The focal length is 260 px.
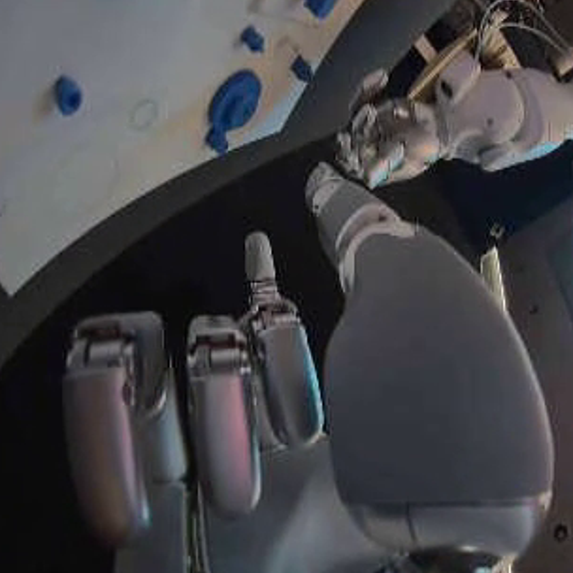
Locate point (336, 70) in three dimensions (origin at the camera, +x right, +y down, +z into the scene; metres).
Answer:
(0.073, -0.289, 0.360)

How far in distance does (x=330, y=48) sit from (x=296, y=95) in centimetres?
7.4

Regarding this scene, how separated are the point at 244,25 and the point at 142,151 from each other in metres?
0.12

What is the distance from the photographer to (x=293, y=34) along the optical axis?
0.705 ft

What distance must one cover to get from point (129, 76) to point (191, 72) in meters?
0.06

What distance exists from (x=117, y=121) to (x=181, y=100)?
0.194 ft

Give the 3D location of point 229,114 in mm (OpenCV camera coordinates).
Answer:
(-61, -137, 232)

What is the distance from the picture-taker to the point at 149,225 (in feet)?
1.00

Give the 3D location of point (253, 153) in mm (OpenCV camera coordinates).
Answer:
(-59, -179, 410)

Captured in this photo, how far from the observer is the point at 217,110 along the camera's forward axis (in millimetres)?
219

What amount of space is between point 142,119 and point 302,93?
265 mm

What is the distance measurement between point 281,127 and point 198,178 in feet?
0.54

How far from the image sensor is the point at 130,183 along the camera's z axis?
210 millimetres

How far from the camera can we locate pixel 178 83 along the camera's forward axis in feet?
0.55

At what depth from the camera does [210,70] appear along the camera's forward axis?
0.602 ft

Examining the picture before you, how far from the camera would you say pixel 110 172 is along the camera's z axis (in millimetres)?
177

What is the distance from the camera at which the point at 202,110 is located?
21.7cm

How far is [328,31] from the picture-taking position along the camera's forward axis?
0.24m
